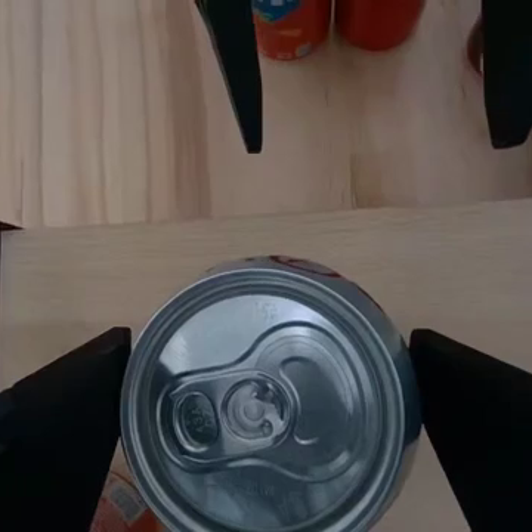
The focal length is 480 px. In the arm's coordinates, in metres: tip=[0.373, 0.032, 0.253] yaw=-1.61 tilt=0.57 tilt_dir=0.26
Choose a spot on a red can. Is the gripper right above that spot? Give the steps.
Red can: at (281, 31)
Going straight down, the gripper lands at: (275, 353)
Gap right in the image: about -0.009 m
Gap up in the image: about 0.226 m
Image right, in the arm's axes = (cos(yaw), sin(yaw)) = (cos(-1.61), sin(-1.61)) = (-0.039, -0.999)
Image up, in the arm's axes = (-sin(yaw), cos(yaw)) = (0.999, -0.039)
Move = gap right * image right + gap up * image up = -0.009 * (-0.039, -0.999) + 0.226 * (0.999, -0.039) = (0.226, 0.000) m
New position = tip + move = (0.373, 0.032) + (0.226, 0.000) = (0.599, 0.032) m
Length of the move = sqrt(0.226^2 + 0.000^2) = 0.226 m
Lined up (within 0.02 m)? 0.226 >= 0.02, so no
